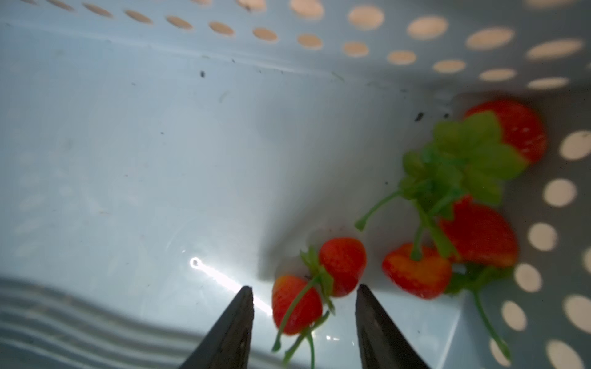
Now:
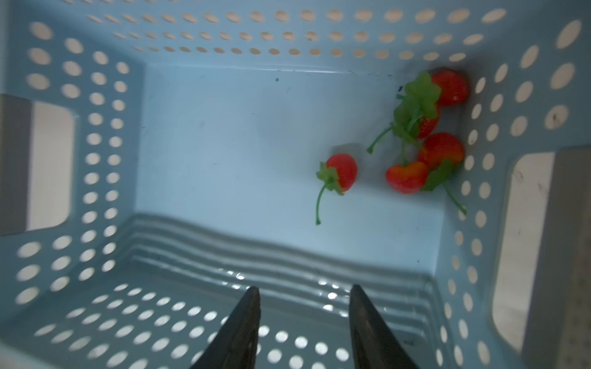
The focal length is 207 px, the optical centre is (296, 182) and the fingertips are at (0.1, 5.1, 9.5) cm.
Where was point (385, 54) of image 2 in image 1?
[409, 58]
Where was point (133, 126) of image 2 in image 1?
out of view
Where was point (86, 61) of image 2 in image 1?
out of view
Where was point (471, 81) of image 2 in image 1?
[552, 128]
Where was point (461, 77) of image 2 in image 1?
[534, 116]
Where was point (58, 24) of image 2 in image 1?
out of view
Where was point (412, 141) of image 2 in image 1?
[435, 225]
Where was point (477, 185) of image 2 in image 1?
[541, 323]
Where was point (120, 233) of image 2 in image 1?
out of view
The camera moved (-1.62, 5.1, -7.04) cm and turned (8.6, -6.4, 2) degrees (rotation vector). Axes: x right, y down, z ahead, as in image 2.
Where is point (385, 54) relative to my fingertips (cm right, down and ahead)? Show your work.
In image 1: (409, 58)
Lens distortion: small
With the camera's turn undone = (409, 58) rotated by (-8.6, 6.4, -2) degrees = (427, 86)
Disparity in x = 427 - 385 = 42 px
Pixels from centre = 427 - 296 = 131 px
Depth = (focal length × move right - pixels from centre × move ahead) / disparity = (207 × (-1.62) - 131 × (-7.04)) / 42 = (-335.34 - (-922.24)) / 42 = 586.9 / 42 = 14.0 cm
Right of the camera ≈ 6.0 cm
Down from the camera ≈ -8.1 cm
Offset = (right, down, depth) - fingertips = (6.0, -8.1, 14.0) - (0.1, 5.1, 9.5) = (5.9, -13.2, 4.5) cm
Between the fingers? no
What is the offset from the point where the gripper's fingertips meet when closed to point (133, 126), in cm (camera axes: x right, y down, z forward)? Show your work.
In image 1: out of view, so can't triangulate
Depth by eye ≈ 19.7 cm
Right of the camera ≈ -15.5 cm
Down from the camera ≈ -5.0 cm
Offset = (right, down, depth) - fingertips = (-15.5, -5.0, 19.7) - (0.1, 5.1, 9.5) = (-15.6, -10.1, 10.2) cm
Between the fingers? no
